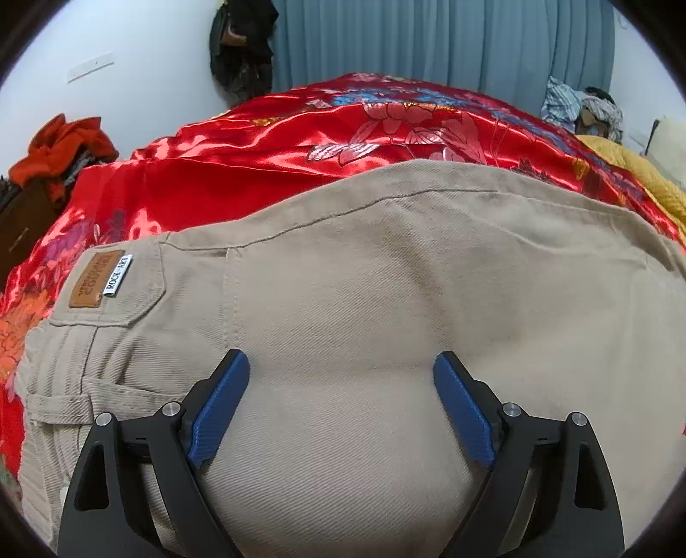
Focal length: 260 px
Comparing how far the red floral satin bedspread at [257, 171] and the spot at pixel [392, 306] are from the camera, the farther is the red floral satin bedspread at [257, 171].
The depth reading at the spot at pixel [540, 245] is 11.9 cm.
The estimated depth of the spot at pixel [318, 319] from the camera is 10.6 cm.
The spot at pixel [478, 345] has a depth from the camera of 10.2 cm.
